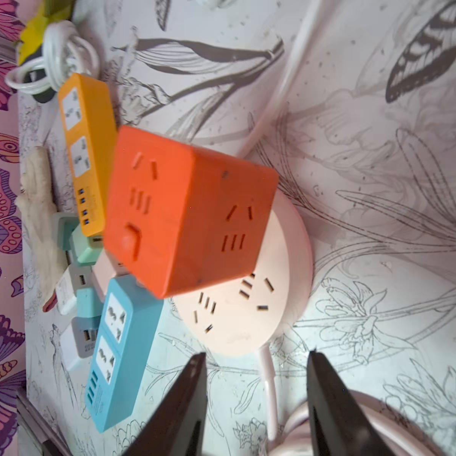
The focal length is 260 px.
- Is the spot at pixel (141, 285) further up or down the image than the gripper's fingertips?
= Up.
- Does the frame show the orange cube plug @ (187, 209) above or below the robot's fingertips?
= Above.
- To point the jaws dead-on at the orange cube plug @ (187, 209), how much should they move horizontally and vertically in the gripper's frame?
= Left: 2.7 cm; up: 4.9 cm.
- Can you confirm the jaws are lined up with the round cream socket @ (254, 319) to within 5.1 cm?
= Yes.
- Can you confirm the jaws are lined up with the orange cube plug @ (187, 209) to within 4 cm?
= No.
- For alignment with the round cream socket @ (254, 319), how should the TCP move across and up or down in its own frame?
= Left: 0.2 cm; down: 2.5 cm.
